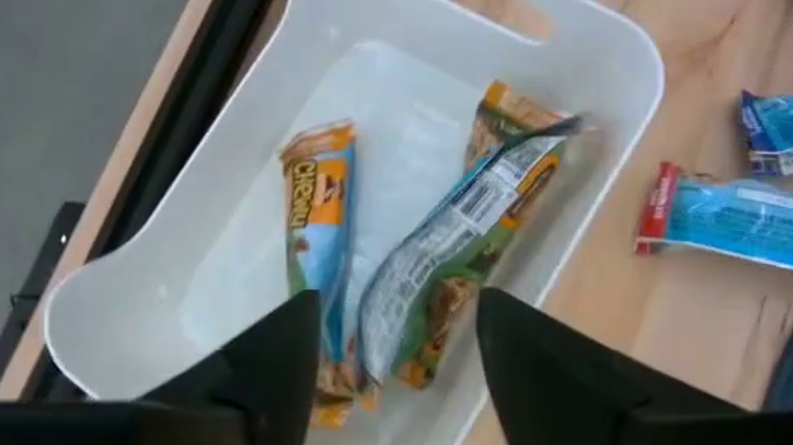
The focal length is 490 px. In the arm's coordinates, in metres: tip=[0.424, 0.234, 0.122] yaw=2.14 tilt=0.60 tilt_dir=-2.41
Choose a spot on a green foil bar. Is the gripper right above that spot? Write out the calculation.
Green foil bar: at (453, 255)
Spot straight below the gripper: (408, 329)
Offset right in the image ~ 0.018 m
Offset up in the image ~ 0.029 m
Image right, in the arm's axes = (cos(yaw), sin(yaw)) = (cos(2.14), sin(2.14)) = (-0.539, 0.842)
Image up, in the arm's axes = (-sin(yaw), cos(yaw)) = (-0.842, -0.539)
Move = offset right * image right + offset up * image up = 0.018 * (-0.539, 0.842) + 0.029 * (-0.842, -0.539) = (-0.034, 0.000) m
New position = tip + move = (0.424, 0.234) + (-0.034, 0.000) = (0.390, 0.234) m
Distance to move = sqrt((-0.034)**2 + 0.000**2) = 0.034 m
Lined up (within 0.02 m)? 0.034 >= 0.02, so no
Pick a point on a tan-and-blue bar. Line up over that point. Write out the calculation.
Tan-and-blue bar: at (321, 246)
Spot straight below the gripper: (408, 329)
Offset right in the image ~ -0.035 m
Offset up in the image ~ 0.034 m
Image right, in the arm's axes = (cos(yaw), sin(yaw)) = (cos(2.14), sin(2.14)) = (-0.539, 0.842)
Image up, in the arm's axes = (-sin(yaw), cos(yaw)) = (-0.842, -0.539)
Move = offset right * image right + offset up * image up = -0.035 * (-0.539, 0.842) + 0.034 * (-0.842, -0.539) = (-0.010, -0.048) m
New position = tip + move = (0.424, 0.234) + (-0.010, -0.048) = (0.414, 0.186) m
Distance to move = sqrt((-0.010)**2 + (-0.048)**2) = 0.049 m
Lined up already (within 0.02 m)? 0.049 >= 0.02, so no
